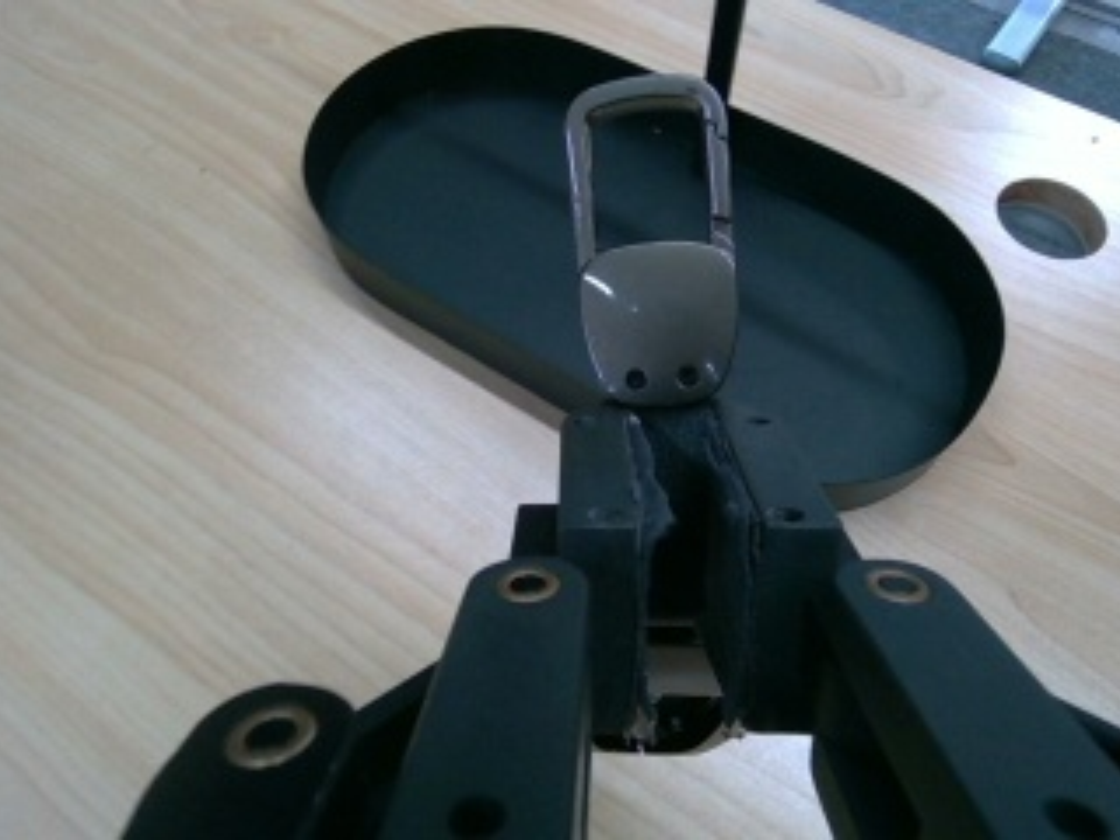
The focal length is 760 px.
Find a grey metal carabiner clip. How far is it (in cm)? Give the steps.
Position in the image: (656, 285)
Edges: (644, 79), (662, 404)
Span in pixels = sqrt((662 - 644)^2 + (404 - 79)^2) = 325 px
True span ≈ 4.6 cm
Distance from the camera = focal length * true span / span in pixels = 760 * 4.6 / 325 = 10.8 cm
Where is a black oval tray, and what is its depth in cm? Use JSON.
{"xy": [435, 155], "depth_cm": 35.4}
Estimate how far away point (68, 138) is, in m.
0.36
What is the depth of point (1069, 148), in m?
0.37
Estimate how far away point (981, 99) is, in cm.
38.5
